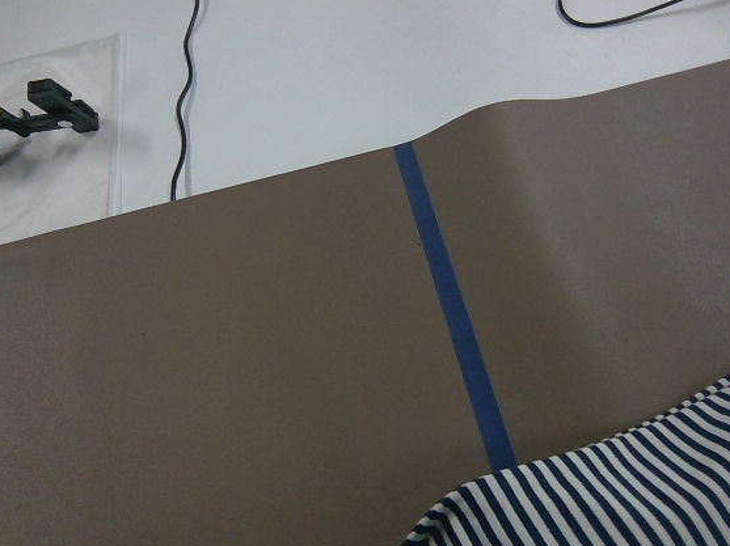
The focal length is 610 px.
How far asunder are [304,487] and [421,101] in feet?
1.084

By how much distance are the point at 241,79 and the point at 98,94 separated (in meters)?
0.129

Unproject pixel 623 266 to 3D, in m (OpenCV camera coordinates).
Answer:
(0.114, -0.003, 0.268)

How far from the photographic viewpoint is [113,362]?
286mm

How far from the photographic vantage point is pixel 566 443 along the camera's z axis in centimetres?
23.4

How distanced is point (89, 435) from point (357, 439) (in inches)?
4.74

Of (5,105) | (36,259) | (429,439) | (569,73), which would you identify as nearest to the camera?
(429,439)

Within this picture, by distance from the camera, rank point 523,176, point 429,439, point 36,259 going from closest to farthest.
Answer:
point 429,439 → point 523,176 → point 36,259

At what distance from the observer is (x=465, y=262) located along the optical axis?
0.920 ft

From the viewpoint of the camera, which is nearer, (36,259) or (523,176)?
(523,176)

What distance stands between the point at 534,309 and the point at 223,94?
0.356 meters

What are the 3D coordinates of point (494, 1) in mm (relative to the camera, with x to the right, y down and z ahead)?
(111, -231, 522)

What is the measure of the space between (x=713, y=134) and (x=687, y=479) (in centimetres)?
17.1

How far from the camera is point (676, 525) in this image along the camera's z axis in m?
0.207

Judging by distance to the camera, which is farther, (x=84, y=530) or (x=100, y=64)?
(x=100, y=64)

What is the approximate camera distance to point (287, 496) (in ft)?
0.794

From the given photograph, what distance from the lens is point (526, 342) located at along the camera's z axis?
0.844 ft

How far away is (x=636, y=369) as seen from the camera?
0.802ft

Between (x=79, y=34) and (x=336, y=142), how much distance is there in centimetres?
29.9

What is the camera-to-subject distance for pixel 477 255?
28.1 cm

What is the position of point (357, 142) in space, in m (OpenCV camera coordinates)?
(-0.006, -0.100, 0.468)

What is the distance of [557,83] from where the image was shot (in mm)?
468

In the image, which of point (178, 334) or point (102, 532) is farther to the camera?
point (178, 334)
